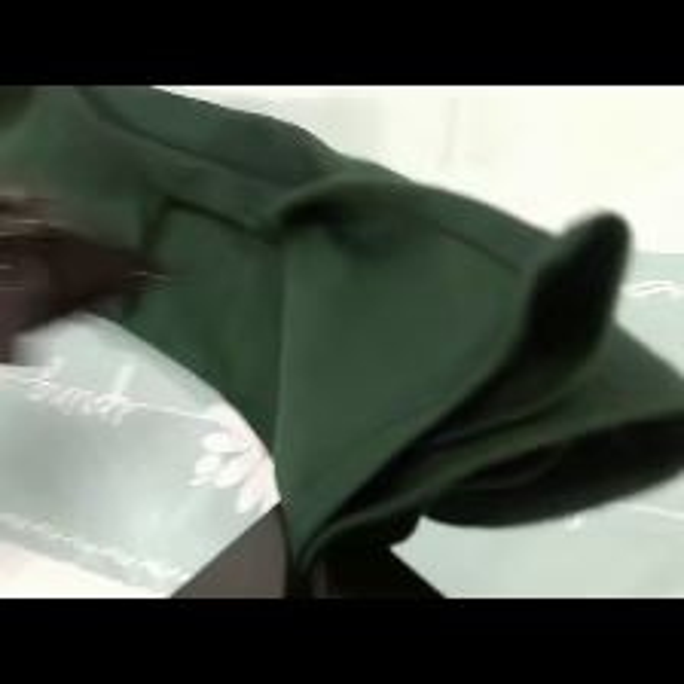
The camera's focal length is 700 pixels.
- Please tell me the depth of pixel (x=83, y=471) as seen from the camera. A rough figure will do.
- The depth is 0.53 m.
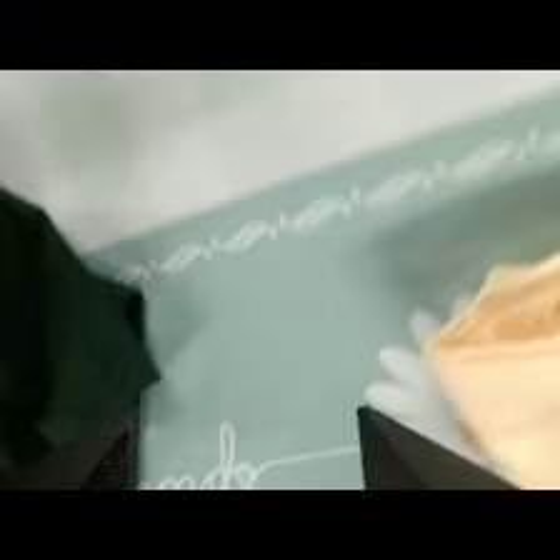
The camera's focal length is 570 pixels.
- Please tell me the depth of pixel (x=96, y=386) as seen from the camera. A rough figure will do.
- The depth is 0.32 m.
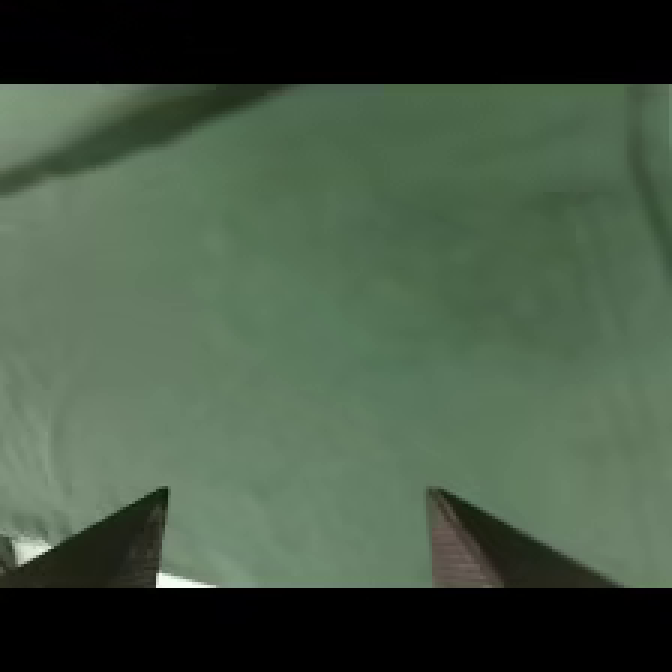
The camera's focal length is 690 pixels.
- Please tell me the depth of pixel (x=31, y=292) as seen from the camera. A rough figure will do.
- The depth is 0.35 m.
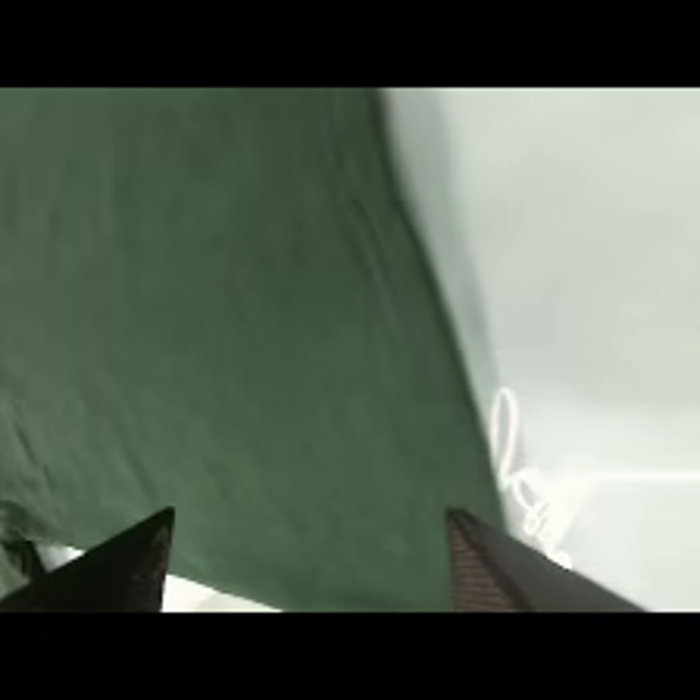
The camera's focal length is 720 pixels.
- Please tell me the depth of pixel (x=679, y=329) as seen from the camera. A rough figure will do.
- The depth is 0.16 m.
